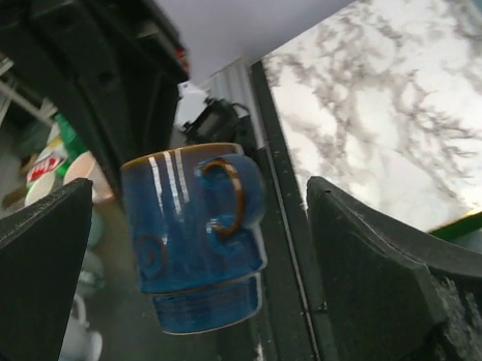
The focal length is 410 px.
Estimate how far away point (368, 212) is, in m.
0.10
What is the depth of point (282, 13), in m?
0.83
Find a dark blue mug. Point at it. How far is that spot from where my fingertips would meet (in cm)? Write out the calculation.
Where the fingertips would meet: pixel (198, 184), depth ≈ 14.9 cm
Dark blue mug: pixel (193, 200), depth ≈ 17.9 cm
Ahead = object depth − fingertip depth = 17.9 − 14.9 = 3.0 cm
Right of the fingertips ≈ -0.4 cm
Down from the fingertips ≈ 1.1 cm
Straight-line distance = √(ahead² + right² + down²) = √(3.0² + (-0.4)² + 1.1²) = 3.2 cm
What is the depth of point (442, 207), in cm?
46.0
